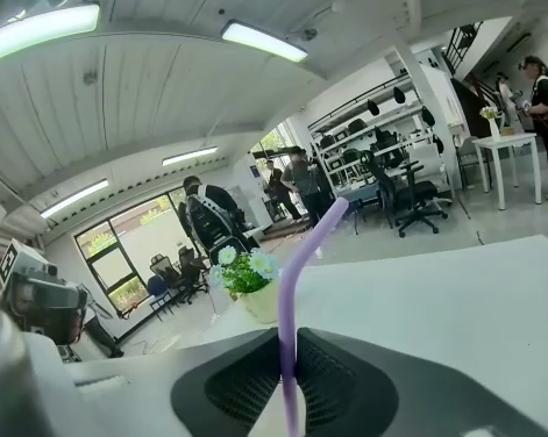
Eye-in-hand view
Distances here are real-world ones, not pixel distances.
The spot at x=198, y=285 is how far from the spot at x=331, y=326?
13.5 ft

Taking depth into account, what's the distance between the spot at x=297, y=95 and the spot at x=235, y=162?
8.5 ft

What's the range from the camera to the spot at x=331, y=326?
0.8 ft

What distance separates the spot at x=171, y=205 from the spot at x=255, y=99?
11.5 ft

